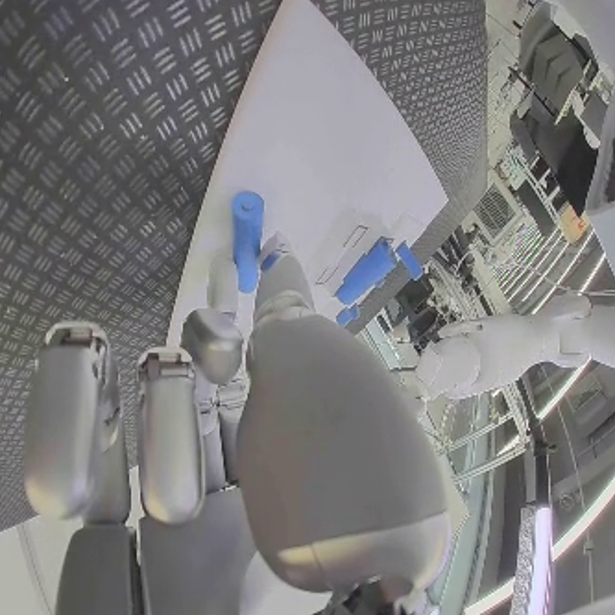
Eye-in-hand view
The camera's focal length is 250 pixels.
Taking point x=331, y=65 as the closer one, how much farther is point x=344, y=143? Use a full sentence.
The difference in camera distance, point x=344, y=143 minus point x=331, y=65, is 1.6 inches.
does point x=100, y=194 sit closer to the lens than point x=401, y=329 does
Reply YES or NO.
YES.
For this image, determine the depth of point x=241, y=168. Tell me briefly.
The camera is separated from point x=241, y=168 by 3.9 inches.
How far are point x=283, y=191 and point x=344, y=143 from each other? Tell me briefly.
The 3D distance between point x=283, y=191 and point x=344, y=143 comes to 1.6 inches.
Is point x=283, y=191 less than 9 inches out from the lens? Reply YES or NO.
YES.
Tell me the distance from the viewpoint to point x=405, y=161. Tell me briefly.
The picture puts point x=405, y=161 at a depth of 7.4 inches.
